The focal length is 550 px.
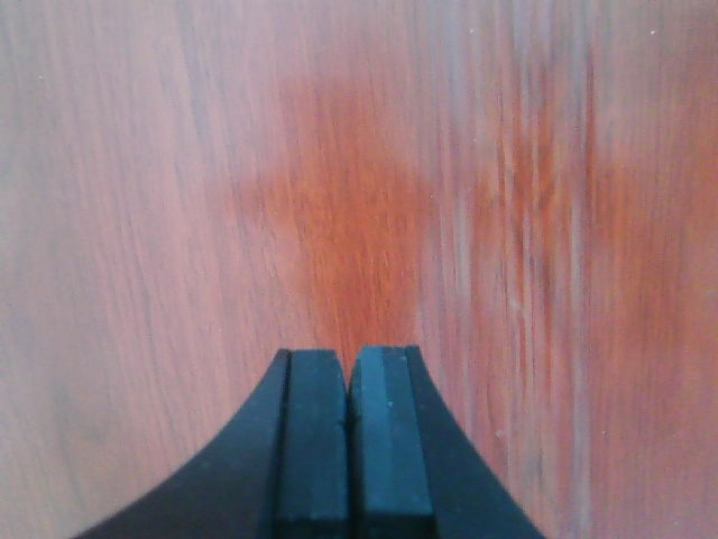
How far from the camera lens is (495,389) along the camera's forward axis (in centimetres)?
23.5

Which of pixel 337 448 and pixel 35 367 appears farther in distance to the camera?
pixel 35 367

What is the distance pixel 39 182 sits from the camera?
0.210 meters

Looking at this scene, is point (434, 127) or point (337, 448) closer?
point (337, 448)

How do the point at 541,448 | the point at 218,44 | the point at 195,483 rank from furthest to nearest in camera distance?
the point at 541,448
the point at 218,44
the point at 195,483

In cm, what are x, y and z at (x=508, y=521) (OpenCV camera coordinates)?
(1.9, 3.2, 6.5)

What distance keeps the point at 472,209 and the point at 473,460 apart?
15.1cm

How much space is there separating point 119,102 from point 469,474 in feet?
0.608

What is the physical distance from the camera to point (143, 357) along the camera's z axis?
0.228 m

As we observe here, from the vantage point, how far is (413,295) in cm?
22.7

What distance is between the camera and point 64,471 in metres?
0.239

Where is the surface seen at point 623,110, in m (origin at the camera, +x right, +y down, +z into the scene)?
(0.103, -0.051, 0.210)

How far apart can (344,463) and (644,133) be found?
190 millimetres

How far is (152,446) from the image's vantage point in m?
0.237

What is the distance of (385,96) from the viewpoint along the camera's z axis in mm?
208

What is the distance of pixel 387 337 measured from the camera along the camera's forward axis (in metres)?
0.232

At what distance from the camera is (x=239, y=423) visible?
0.278ft

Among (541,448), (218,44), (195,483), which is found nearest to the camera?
(195,483)

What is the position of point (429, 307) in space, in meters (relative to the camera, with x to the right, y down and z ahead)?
(0.033, 0.025, 0.228)

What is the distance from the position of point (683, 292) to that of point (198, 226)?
7.70 inches

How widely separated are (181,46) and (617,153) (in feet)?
0.549

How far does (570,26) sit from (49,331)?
0.232 metres

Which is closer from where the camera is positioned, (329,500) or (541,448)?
(329,500)
